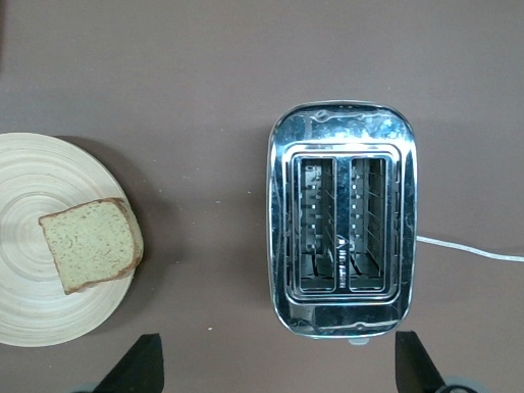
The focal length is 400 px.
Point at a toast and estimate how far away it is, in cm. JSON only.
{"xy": [91, 244], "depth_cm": 54.0}
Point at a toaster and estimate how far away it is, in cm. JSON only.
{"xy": [345, 220], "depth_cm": 40.7}
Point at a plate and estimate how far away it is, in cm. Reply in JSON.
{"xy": [18, 285], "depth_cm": 57.5}
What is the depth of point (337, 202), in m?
0.406
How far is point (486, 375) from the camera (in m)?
0.612
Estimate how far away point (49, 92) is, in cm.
56.0
